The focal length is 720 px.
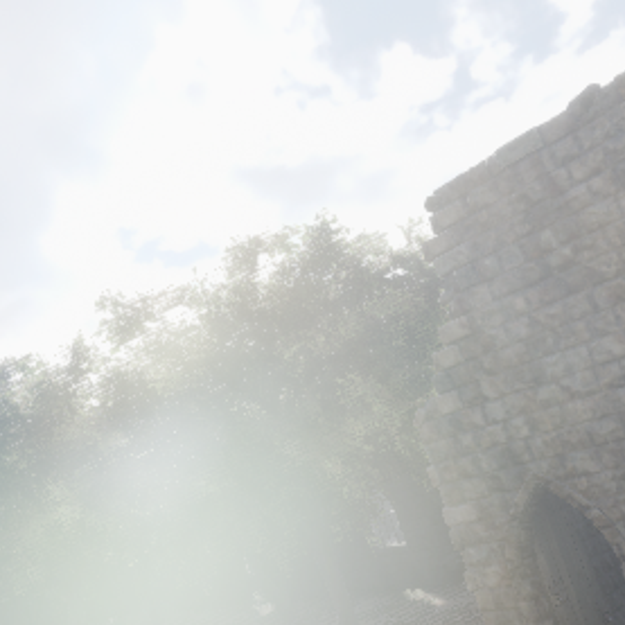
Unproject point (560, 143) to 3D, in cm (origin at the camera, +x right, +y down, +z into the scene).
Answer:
(390, -267, 1358)

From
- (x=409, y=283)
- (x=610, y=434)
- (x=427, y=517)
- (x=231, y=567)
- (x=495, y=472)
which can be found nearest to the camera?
(x=610, y=434)

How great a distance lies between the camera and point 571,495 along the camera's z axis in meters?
13.2

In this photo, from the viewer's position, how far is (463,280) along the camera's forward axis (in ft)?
47.4

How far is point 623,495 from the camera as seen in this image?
12.8 meters

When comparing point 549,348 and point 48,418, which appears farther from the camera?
point 48,418

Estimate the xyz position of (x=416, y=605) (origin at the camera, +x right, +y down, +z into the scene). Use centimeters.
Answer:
(357, 1071, 2630)

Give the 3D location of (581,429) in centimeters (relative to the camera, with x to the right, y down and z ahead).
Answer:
(434, 209, 1320)

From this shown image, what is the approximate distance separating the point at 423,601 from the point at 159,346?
15513 millimetres

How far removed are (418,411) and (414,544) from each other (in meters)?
17.7

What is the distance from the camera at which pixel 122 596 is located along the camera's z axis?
4125 centimetres

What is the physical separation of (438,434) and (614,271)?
13.7 ft

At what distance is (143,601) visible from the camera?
1650 inches

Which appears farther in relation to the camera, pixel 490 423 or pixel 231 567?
pixel 231 567

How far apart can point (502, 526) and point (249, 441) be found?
8.89m

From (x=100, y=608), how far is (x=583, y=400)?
37128 mm

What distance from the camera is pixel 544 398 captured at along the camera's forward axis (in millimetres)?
13586

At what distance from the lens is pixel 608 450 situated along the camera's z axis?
1294 centimetres

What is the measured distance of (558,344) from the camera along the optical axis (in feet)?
44.2

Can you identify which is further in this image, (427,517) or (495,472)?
(427,517)

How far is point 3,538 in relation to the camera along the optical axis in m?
18.8

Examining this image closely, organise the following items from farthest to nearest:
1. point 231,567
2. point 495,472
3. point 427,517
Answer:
point 231,567 → point 427,517 → point 495,472

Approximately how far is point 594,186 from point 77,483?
580 inches
